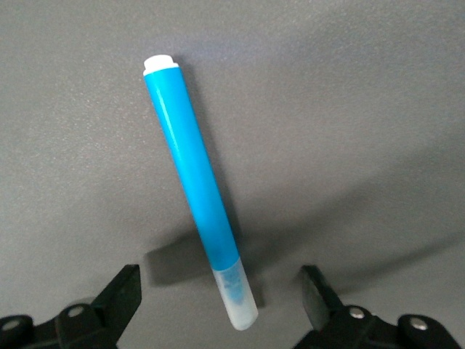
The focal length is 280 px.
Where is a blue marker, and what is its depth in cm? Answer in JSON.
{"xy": [162, 73], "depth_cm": 10.9}
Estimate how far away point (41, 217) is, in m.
0.155
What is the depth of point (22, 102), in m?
0.137
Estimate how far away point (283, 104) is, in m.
0.122
